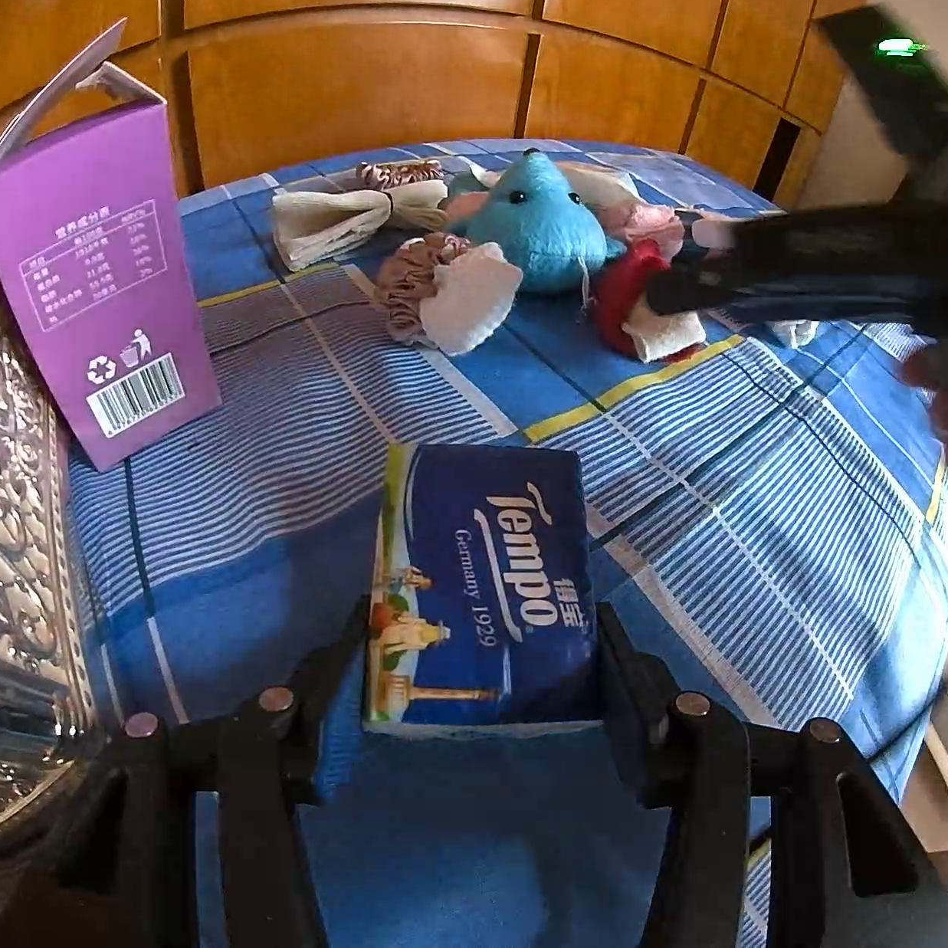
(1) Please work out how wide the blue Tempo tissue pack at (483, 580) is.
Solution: Around 4.9 cm, I'd say.
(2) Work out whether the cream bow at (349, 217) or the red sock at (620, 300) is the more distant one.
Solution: The cream bow, I'd say.
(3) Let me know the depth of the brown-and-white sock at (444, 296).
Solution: Estimated at 15.9 cm.
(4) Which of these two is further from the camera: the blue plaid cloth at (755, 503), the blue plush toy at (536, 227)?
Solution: The blue plush toy is deeper.
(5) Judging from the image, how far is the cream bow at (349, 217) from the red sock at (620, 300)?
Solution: About 15.6 cm.
